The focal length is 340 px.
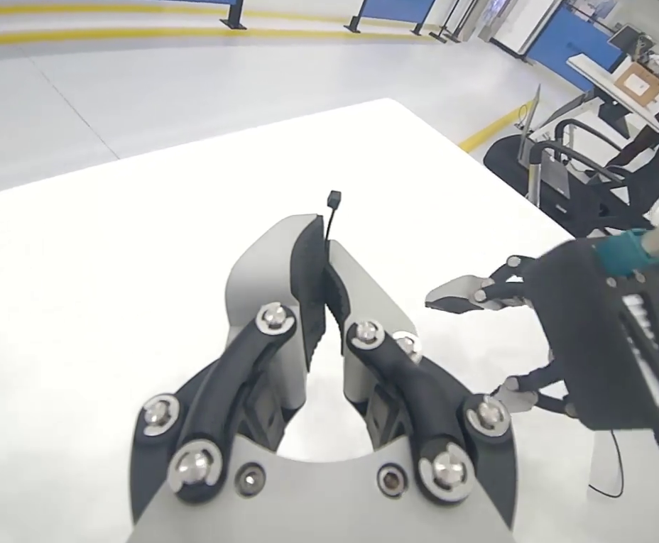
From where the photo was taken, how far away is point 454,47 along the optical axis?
3955 millimetres

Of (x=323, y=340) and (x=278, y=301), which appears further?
(x=323, y=340)

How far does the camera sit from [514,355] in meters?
0.418

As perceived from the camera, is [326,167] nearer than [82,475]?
No

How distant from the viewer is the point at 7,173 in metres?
0.961

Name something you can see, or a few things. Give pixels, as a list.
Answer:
- zip tie (330,213)

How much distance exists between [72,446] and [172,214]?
21.4 cm

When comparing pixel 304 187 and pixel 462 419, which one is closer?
pixel 462 419

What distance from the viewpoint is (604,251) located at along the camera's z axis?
0.388ft

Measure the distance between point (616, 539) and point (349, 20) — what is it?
3672 mm

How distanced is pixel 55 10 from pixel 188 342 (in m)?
2.132

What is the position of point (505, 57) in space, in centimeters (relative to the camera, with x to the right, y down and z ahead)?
(244.5, -296.1, 440.2)

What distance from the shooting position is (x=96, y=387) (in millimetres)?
232

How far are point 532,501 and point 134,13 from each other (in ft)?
8.147

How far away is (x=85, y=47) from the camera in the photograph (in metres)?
1.429

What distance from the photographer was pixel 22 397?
210mm

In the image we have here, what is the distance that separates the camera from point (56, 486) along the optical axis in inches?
7.67

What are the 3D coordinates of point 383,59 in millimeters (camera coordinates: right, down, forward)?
(474, -1839, 2790)
